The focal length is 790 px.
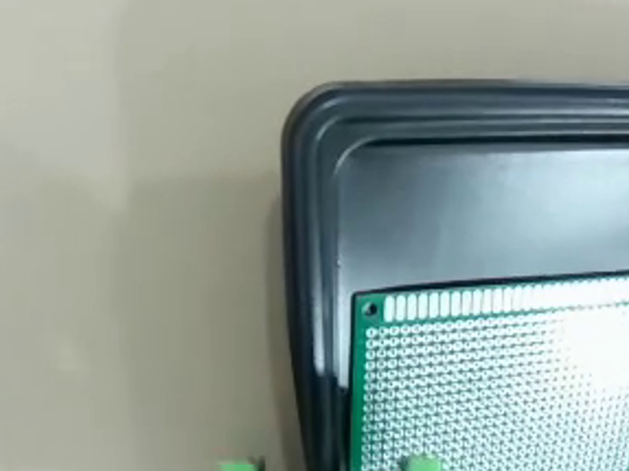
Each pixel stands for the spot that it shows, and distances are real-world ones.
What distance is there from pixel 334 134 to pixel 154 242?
4.9 centimetres

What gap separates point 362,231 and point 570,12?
2.62 inches

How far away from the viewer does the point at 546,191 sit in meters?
0.162

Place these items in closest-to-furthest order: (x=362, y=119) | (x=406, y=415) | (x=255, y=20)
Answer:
(x=362, y=119) < (x=255, y=20) < (x=406, y=415)

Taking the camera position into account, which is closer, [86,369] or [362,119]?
[362,119]

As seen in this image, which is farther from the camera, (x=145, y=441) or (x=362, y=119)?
(x=145, y=441)

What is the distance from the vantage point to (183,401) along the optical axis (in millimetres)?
162

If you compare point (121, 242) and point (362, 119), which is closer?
point (362, 119)

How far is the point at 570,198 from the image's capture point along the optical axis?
0.537 feet

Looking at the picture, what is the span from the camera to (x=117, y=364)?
15.6 centimetres

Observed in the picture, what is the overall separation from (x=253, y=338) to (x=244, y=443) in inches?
0.98

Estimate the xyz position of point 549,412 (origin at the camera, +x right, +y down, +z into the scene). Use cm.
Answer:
(5.5, 4.2, 17.8)

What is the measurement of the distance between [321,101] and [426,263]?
0.175 ft

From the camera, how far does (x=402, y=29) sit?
0.502 feet

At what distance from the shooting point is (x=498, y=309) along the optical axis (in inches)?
6.59

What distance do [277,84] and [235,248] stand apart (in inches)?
1.31

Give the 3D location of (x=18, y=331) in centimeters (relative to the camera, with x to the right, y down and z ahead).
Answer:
(-5.9, 1.9, 15.0)

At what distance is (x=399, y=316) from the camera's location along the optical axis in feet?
0.531

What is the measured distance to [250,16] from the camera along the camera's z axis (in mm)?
145

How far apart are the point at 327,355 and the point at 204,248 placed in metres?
0.040

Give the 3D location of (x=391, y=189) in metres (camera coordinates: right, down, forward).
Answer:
(0.015, -0.009, 0.153)

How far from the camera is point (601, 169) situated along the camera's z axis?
0.163m

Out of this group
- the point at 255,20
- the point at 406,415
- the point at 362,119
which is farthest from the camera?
the point at 406,415
